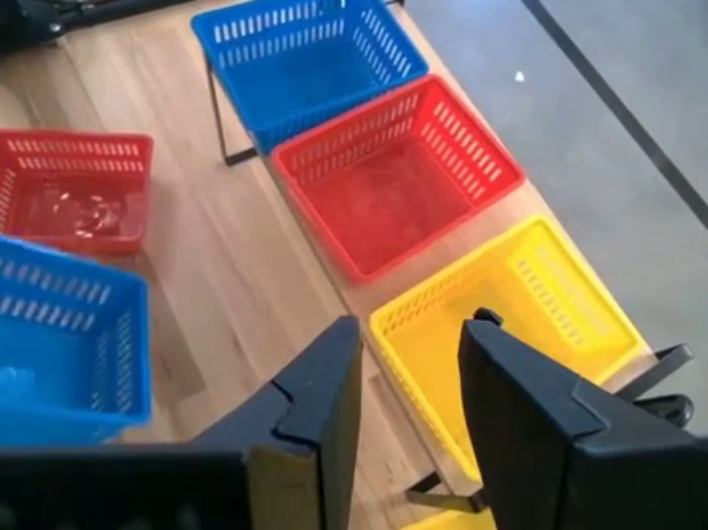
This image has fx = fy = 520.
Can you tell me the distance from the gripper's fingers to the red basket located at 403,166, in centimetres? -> 33.2
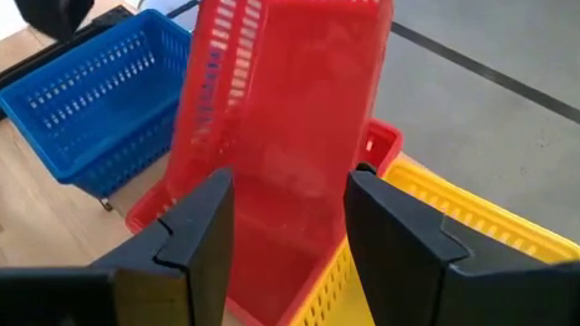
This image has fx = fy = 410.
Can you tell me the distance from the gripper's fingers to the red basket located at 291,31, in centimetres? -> 22.9
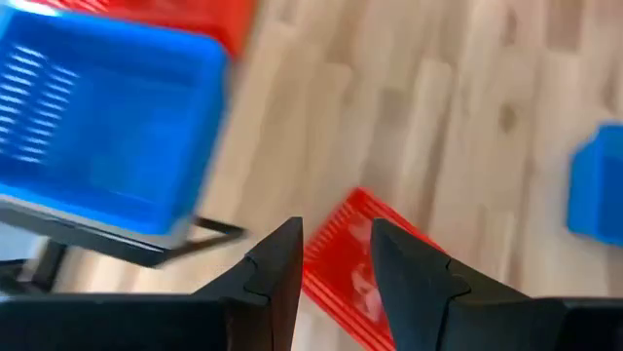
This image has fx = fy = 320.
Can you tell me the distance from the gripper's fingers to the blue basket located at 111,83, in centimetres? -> 24.3
